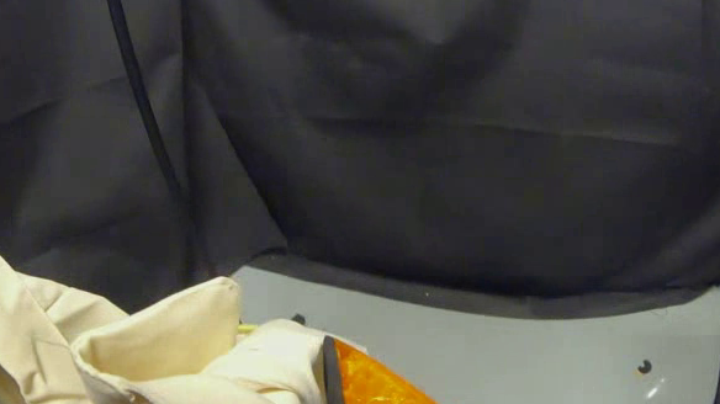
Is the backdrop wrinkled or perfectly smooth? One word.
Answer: Wrinkled
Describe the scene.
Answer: Dark, creased fabric hangs behind a smooth grey surface. At the lower left is a bunched cream-coloured cloth-like item, with a shiny orange piece with a dark edge beside it. A dark cable runs down the upper left, and a small black mark or object sits on the grey surface at the right.
Is the spot at pixel (618, 17) farther from the camera than the smooth grey floor at pixel (504, 371), or is it the other way around?
Answer: smooth grey floor at pixel (504, 371)
What depth does the camera see the black cloth wall at pixel (480, 131) at? I need it in cm. Leave out the unit.
Answer: 77.5
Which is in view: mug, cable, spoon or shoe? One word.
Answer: Cable
